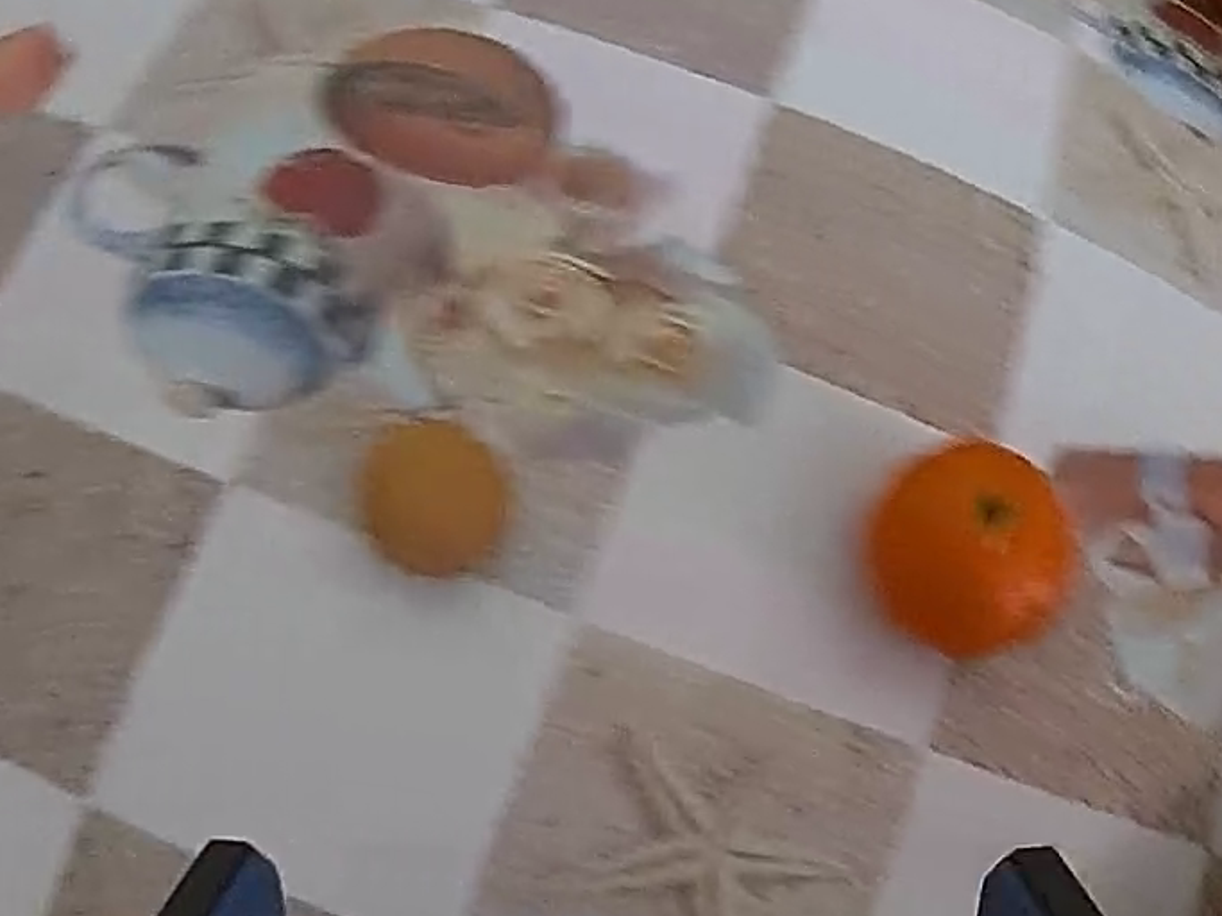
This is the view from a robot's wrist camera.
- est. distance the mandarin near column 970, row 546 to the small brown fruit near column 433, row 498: 9 centimeters
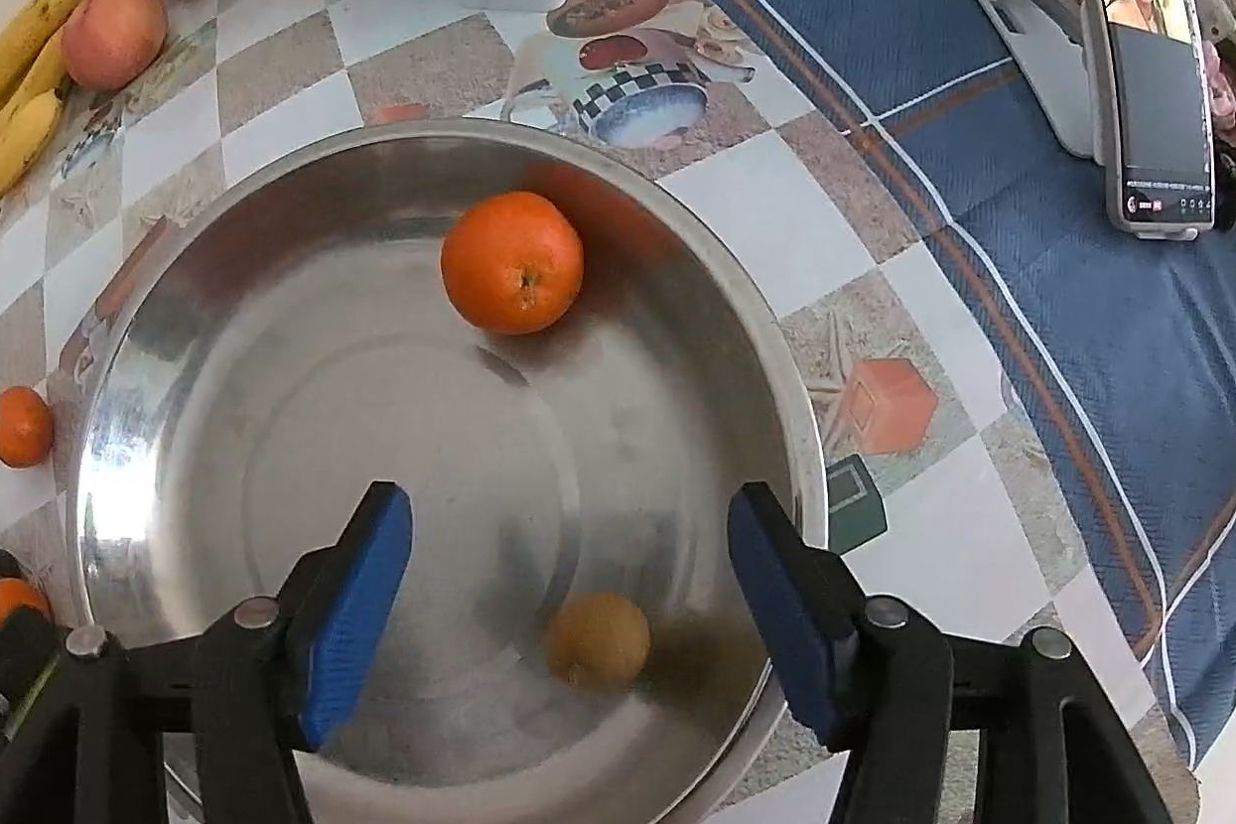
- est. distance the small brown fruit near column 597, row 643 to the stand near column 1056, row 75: 29 centimeters
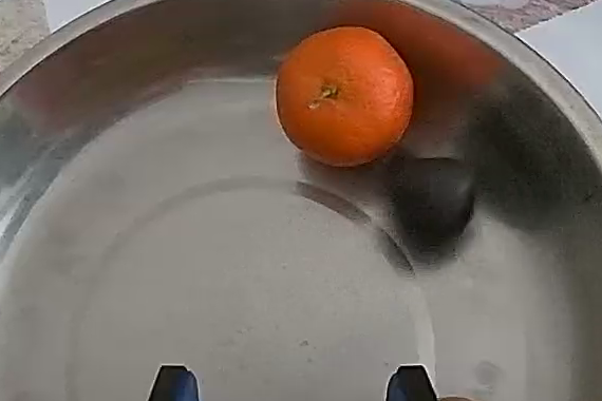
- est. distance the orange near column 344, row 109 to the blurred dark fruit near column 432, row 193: 3 centimeters
